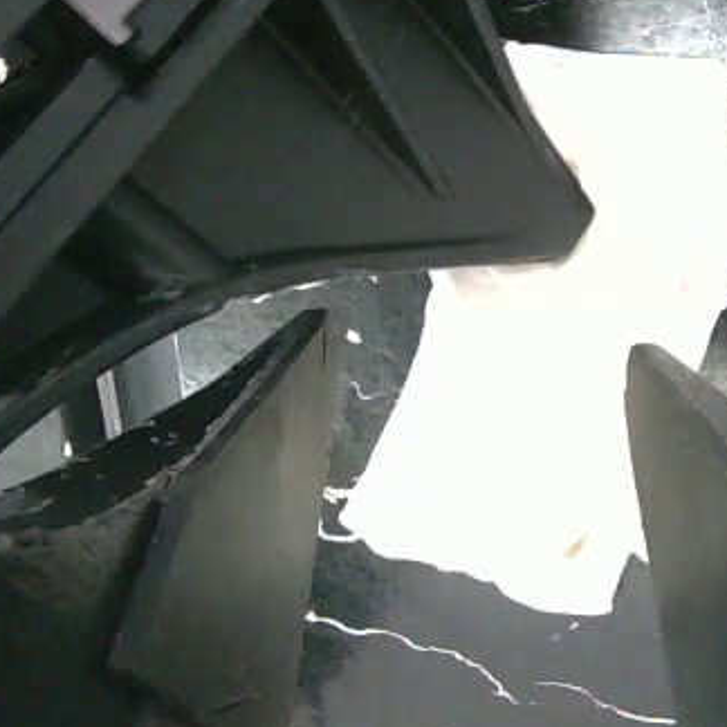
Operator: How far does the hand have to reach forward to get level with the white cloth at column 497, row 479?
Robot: 0.7 centimeters
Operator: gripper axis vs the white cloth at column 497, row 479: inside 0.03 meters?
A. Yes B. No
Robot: B
